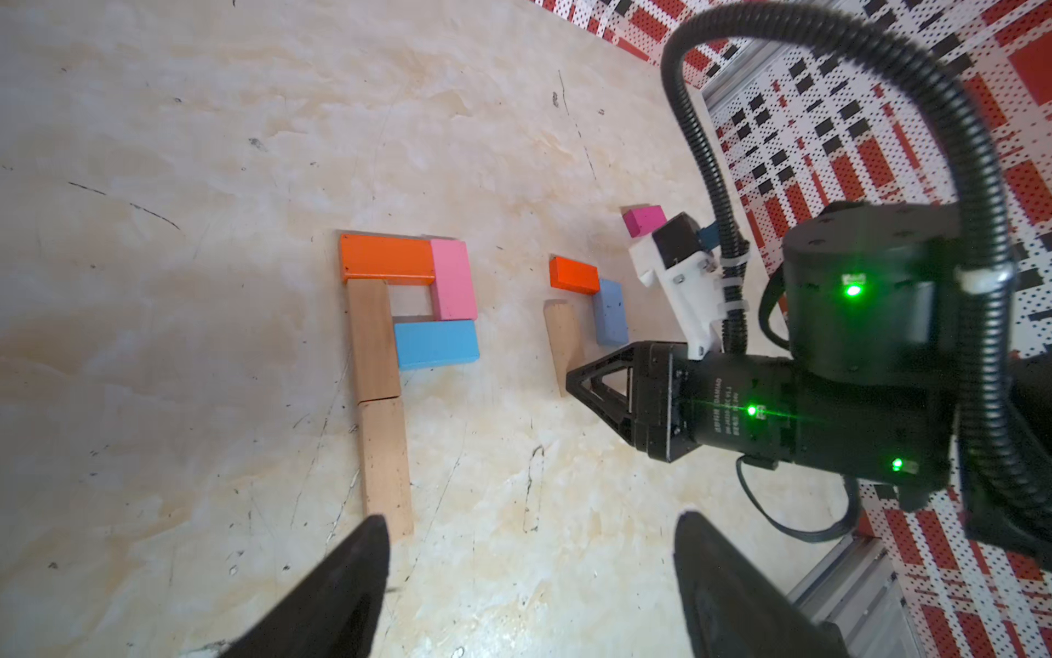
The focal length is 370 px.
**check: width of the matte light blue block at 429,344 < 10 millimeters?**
no

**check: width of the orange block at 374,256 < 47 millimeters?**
yes

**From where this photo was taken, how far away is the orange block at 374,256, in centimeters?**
25.0 centimeters

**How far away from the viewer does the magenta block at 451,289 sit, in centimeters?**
27.3 centimeters

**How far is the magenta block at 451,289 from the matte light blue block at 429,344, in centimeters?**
4.3 centimeters

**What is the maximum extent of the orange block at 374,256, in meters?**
0.060 meters

